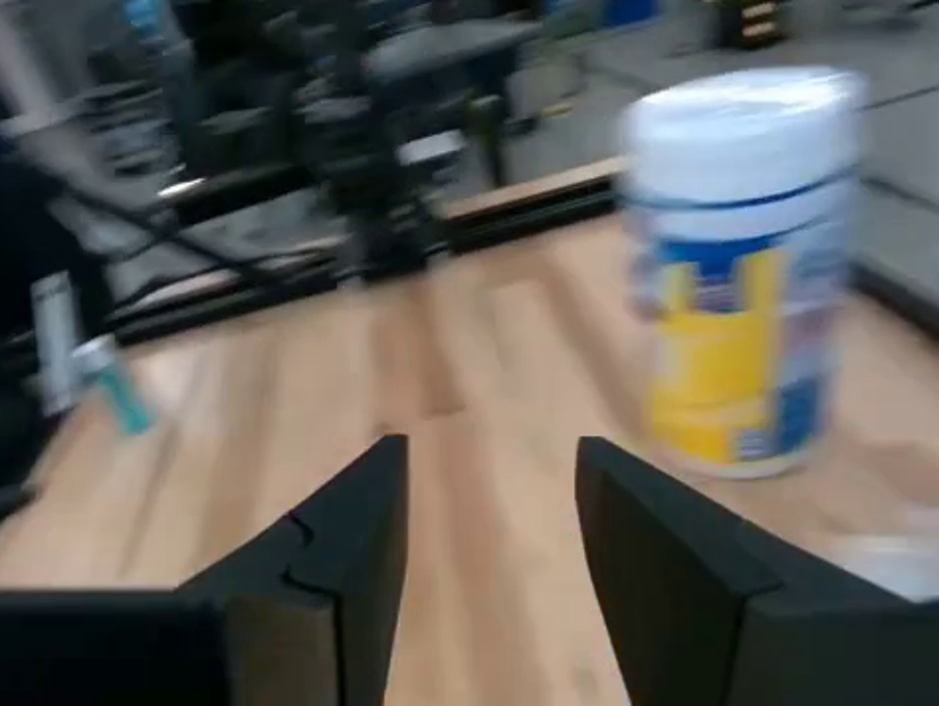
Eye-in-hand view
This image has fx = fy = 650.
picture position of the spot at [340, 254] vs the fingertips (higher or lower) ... higher
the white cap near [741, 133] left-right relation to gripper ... right
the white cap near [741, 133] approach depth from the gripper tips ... 20.1 centimetres
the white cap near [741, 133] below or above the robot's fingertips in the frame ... above
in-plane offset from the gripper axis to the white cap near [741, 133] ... 12.5 centimetres right, 4.6 centimetres up
